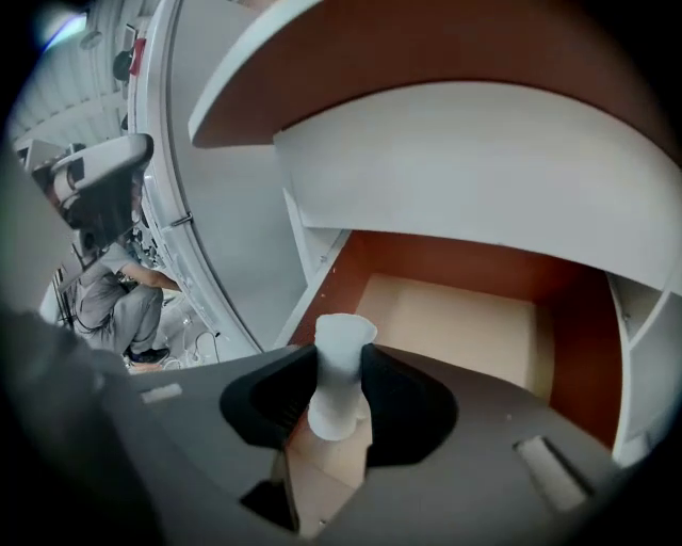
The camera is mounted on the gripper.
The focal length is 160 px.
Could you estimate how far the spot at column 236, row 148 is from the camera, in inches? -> Looks like 13.7 inches.
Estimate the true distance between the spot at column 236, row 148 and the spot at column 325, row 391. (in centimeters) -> I'd say 58.0 centimeters.
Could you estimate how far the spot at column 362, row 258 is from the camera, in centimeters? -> 21.2 centimeters.
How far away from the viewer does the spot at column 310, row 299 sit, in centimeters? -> 13.4 centimeters.
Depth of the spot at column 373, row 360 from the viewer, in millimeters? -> Looks like 83 millimeters.
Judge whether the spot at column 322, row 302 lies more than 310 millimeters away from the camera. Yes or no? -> No
